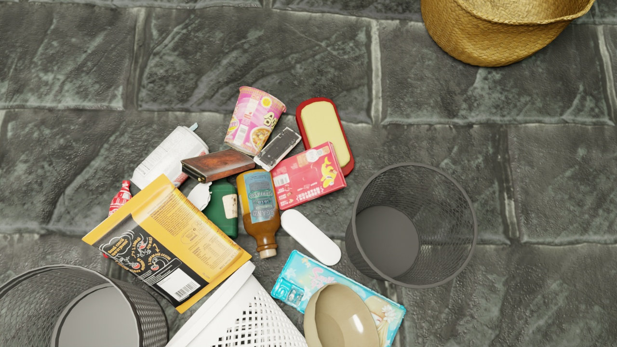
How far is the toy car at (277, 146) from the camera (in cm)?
83.8
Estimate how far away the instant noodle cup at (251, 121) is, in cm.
84.3
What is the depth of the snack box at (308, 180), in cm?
82.3
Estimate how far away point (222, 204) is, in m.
0.779
